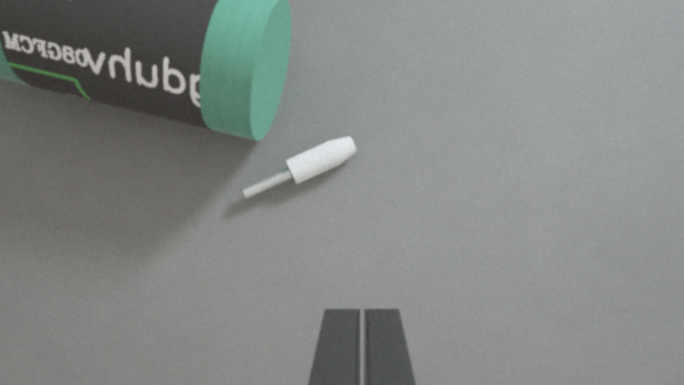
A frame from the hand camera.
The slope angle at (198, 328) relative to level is 0°.
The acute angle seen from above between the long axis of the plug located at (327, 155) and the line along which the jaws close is 26°.
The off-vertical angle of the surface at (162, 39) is 72°.
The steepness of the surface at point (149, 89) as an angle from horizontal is 57°.
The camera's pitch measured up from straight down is 12°.
